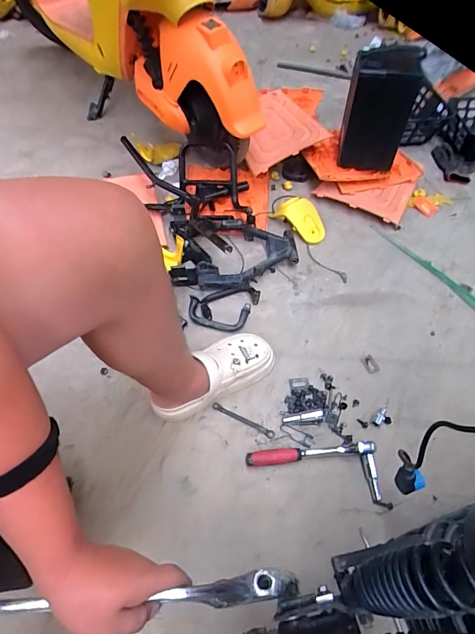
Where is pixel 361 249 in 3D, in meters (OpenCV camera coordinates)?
(0.356, -0.193, 1.062)

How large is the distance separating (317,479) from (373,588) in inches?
14.89

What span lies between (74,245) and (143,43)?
94.4 cm

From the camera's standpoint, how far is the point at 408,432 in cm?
73.4

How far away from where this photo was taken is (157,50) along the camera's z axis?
956 mm

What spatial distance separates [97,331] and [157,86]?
0.916 metres

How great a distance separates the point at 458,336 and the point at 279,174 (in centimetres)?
76.3

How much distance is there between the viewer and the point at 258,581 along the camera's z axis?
36.9 centimetres

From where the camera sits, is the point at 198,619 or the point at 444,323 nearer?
the point at 198,619

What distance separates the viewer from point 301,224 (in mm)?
1055

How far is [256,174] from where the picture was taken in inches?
46.28

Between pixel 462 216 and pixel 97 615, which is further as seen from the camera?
pixel 462 216

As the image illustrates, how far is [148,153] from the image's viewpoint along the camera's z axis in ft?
3.993

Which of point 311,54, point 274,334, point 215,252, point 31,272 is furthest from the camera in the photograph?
point 311,54

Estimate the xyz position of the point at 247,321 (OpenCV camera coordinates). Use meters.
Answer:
(0.026, 0.012, 0.912)

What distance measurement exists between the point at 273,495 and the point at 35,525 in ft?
1.517

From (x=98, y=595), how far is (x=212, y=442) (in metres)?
0.412

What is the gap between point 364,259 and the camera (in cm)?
103.7

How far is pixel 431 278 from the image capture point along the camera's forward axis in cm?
98.7

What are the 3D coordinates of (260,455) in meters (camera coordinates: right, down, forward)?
(0.043, 0.260, 0.693)

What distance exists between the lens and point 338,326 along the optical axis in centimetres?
90.0

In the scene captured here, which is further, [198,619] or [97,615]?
[198,619]

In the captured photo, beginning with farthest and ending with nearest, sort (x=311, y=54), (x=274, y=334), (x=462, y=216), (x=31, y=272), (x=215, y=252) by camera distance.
(x=311, y=54), (x=462, y=216), (x=215, y=252), (x=274, y=334), (x=31, y=272)
